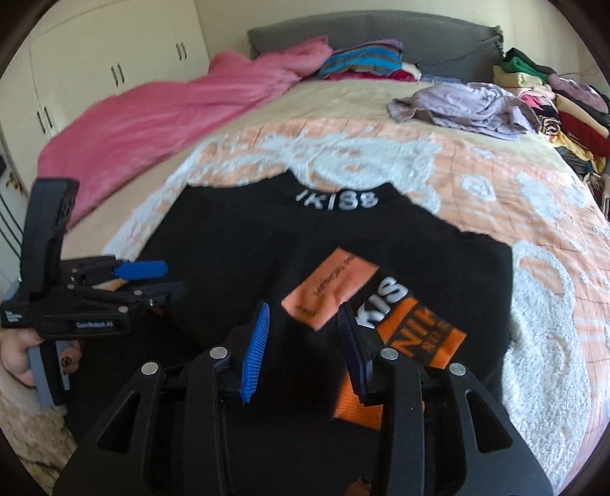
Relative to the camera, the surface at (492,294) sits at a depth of 13.6 centimetres.
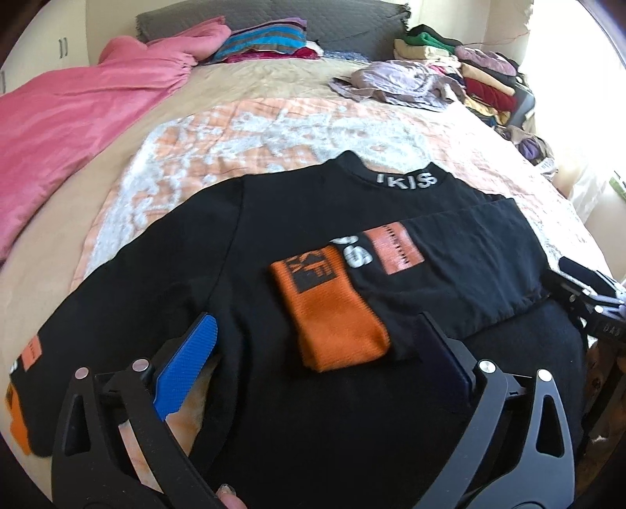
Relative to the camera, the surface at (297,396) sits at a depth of 11.8 centimetres.
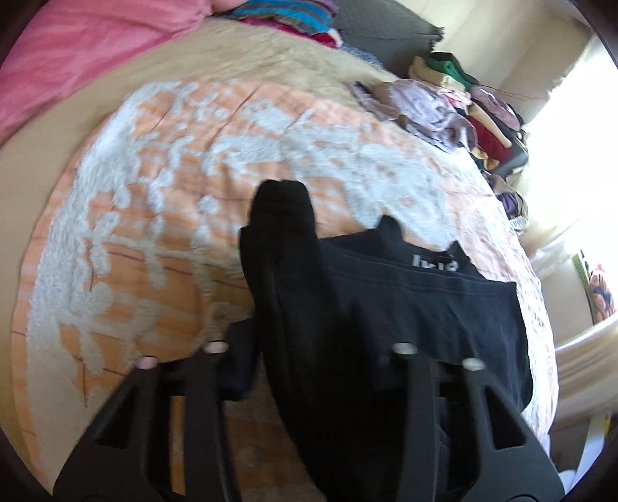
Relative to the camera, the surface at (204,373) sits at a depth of 6.2 centimetres.
